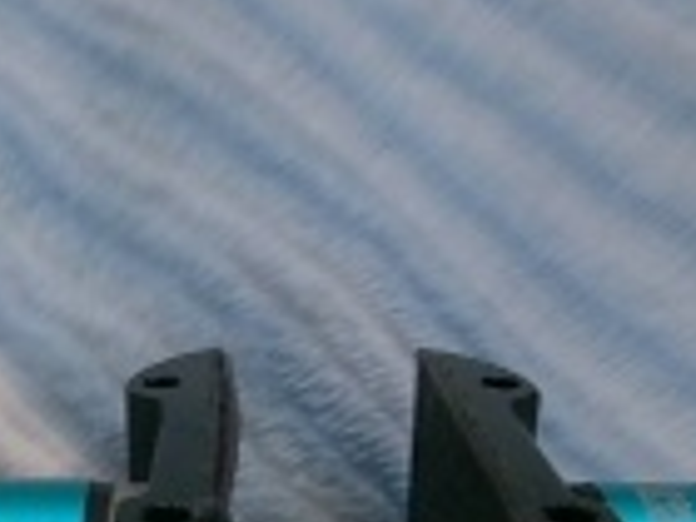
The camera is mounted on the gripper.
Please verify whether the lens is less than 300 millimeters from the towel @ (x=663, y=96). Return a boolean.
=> True
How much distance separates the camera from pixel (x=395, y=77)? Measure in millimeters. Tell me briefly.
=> Pixel (x=395, y=77) has a depth from the camera of 168 millimeters.
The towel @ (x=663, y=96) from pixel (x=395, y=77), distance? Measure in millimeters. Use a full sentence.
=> Measured point to point, the towel @ (x=663, y=96) and pixel (x=395, y=77) are 41 millimeters apart.
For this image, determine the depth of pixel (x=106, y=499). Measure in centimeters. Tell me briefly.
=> The range from the camera to pixel (x=106, y=499) is 8 centimeters.
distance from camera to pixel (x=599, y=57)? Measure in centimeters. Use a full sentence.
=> From the viewpoint of this photo, pixel (x=599, y=57) is 18 centimeters away.
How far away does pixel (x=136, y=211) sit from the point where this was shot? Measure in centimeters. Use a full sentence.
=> From where the picture was taken, pixel (x=136, y=211) is about 14 centimeters away.
